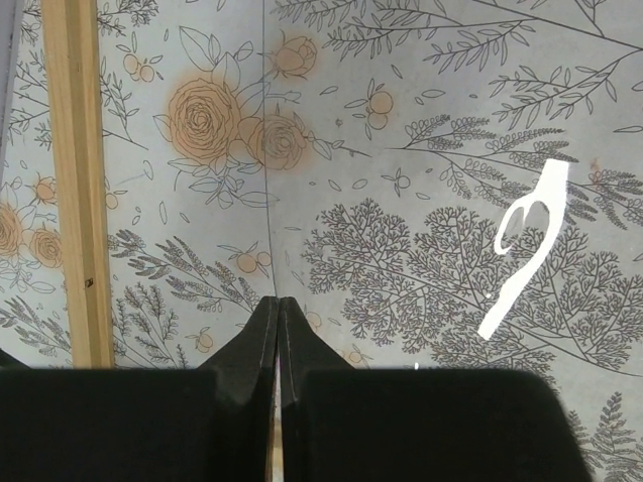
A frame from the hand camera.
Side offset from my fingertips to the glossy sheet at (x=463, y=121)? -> Right by 77mm.
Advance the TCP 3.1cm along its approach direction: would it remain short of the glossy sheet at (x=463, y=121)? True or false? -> True.
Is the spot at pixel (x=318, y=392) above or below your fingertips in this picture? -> Below.
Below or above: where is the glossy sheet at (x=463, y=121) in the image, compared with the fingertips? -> Above.
